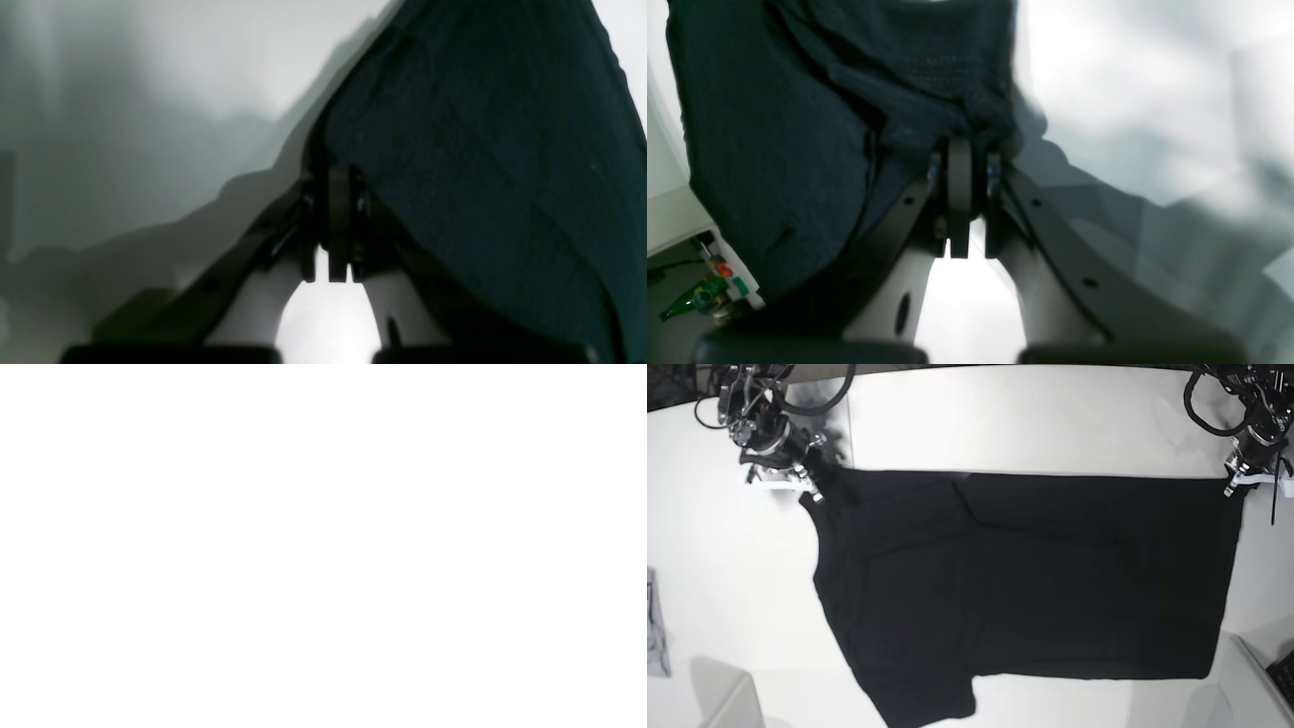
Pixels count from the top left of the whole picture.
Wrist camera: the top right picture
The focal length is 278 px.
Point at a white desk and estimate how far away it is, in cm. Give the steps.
Location: (666, 217)
Opposite edges: (660, 194), (681, 240)
Apparent span = sqrt((681 - 660)^2 + (240 - 194)^2) = 51 px
Actual span: about 9.7 cm
Depth = focal length * actual span / apparent span = 278 * 9.7 / 51 = 52.9 cm
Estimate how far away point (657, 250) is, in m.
0.514
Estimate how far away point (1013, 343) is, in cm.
16.8
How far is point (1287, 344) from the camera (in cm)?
9.6
